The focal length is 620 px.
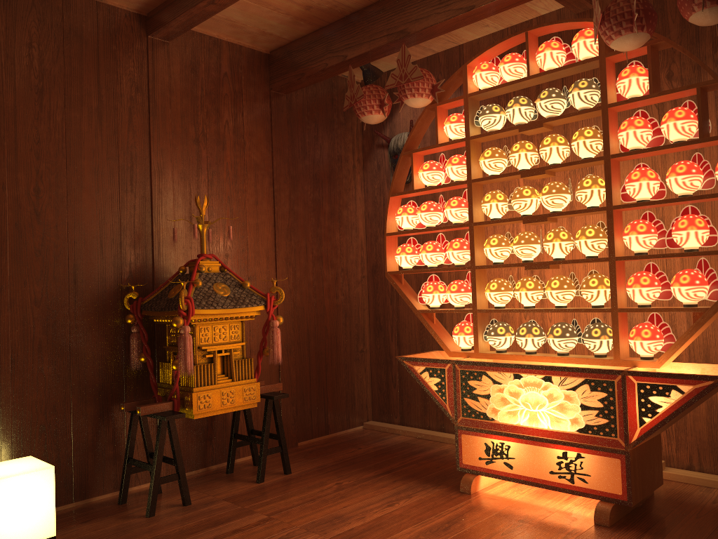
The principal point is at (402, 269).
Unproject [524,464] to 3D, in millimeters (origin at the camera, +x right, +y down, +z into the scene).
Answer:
(556, 886, 2812)

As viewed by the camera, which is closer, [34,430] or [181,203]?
[34,430]

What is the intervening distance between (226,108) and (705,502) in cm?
326

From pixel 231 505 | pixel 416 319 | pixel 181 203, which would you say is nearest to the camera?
pixel 231 505

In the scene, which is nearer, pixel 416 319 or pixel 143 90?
pixel 143 90

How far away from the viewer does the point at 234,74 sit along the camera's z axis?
12.4 feet

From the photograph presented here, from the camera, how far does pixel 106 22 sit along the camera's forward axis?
3215 millimetres

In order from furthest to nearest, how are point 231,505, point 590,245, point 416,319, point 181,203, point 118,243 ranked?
point 416,319 > point 181,203 > point 118,243 > point 231,505 > point 590,245

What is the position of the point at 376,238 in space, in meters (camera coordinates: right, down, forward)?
(-0.18, -0.22, 4.48)

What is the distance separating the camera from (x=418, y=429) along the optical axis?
13.6ft

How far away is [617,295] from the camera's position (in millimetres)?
2654

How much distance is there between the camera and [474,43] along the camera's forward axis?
12.8ft

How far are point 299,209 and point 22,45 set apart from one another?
175 cm

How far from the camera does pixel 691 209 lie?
2.57 metres

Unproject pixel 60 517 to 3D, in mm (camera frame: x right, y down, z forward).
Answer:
(-1561, 1132, 2832)

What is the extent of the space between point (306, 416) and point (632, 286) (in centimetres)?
234

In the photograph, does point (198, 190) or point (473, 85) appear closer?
point (473, 85)

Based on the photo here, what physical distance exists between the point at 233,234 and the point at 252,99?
87 cm

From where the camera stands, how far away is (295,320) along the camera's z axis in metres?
4.04

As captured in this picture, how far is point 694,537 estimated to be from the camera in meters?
2.35

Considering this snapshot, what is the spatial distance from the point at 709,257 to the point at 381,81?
2546mm

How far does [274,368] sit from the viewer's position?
3.89m

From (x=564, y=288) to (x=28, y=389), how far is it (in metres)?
2.51
